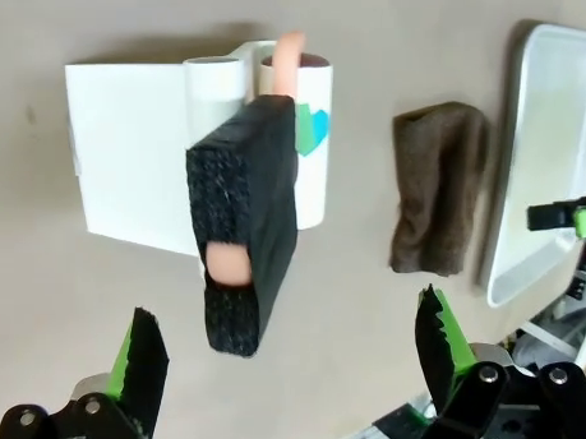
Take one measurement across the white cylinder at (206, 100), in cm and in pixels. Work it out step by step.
Real size ≈ 2.5 cm
Endpoints: (186, 102), (243, 98)
Apparent size = √((243 - 186)² + (102 - 98)²) = 57 px
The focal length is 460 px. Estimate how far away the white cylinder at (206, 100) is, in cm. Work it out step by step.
Depth = focal length · real size / apparent size = 460 · 2.5 / 57 = 20.2 cm
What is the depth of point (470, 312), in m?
0.582
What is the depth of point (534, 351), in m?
2.168
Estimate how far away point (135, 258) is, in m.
0.298
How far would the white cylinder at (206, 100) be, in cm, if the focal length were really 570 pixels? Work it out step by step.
Depth = focal length · real size / apparent size = 570 · 2.5 / 57 = 25.0 cm
